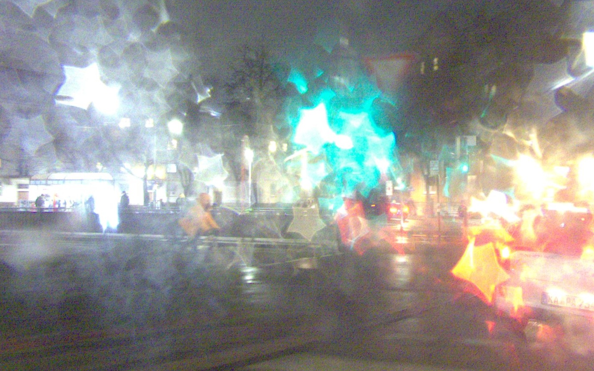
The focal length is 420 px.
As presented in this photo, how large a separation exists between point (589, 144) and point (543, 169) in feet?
10.6

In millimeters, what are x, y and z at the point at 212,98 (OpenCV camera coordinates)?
(-7295, -7222, 35953)

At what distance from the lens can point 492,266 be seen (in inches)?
190

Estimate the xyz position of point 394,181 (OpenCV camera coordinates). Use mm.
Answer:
(10593, -442, 46537)

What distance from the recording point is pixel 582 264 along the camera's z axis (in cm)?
410

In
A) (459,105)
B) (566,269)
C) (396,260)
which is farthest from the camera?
(459,105)

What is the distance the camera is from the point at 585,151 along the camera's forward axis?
31.4 meters

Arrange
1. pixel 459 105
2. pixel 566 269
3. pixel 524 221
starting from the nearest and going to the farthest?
1. pixel 566 269
2. pixel 524 221
3. pixel 459 105

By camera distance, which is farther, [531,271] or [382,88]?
[382,88]

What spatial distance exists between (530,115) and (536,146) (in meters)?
2.48

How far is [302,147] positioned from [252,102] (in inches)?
353

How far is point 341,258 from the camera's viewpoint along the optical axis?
662 cm

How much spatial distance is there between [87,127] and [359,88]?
57.1 metres

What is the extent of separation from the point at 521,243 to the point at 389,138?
2639 mm

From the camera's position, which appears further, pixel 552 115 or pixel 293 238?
pixel 552 115

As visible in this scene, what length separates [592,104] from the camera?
104 ft

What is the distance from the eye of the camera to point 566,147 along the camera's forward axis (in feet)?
104

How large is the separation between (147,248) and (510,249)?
3915mm

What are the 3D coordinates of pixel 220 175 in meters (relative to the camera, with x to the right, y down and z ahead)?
(-10.57, -1.32, 57.52)

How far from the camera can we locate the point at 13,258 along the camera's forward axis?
436cm

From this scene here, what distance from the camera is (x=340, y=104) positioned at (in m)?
6.60

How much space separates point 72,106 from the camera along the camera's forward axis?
179 feet

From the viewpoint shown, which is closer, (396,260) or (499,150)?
(396,260)
